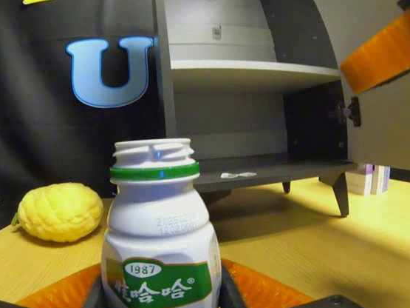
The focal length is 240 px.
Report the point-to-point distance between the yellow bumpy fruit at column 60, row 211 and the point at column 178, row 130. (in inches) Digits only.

14.4

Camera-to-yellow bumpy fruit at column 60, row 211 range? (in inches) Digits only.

14.0

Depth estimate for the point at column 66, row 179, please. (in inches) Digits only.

27.7

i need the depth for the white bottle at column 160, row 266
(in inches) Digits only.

3.3

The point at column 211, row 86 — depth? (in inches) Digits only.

18.9

